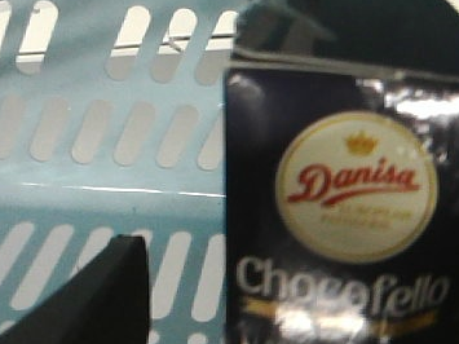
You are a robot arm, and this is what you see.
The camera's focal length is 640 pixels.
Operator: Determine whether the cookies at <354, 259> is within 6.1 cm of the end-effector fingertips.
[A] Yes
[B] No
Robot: [A] Yes
